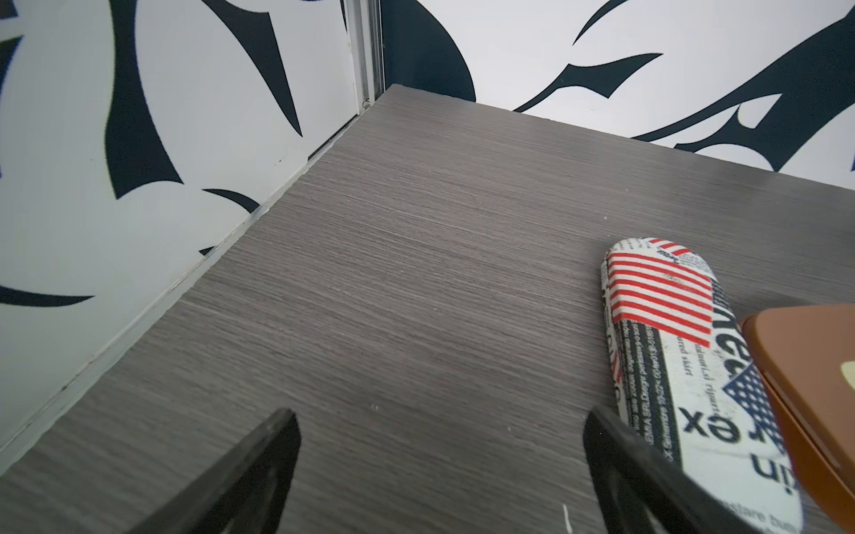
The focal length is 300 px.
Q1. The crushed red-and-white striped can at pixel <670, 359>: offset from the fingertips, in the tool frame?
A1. 0.123 metres to the right; 0.026 metres down; 0.053 metres forward

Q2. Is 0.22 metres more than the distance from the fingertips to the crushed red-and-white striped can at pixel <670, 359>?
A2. yep

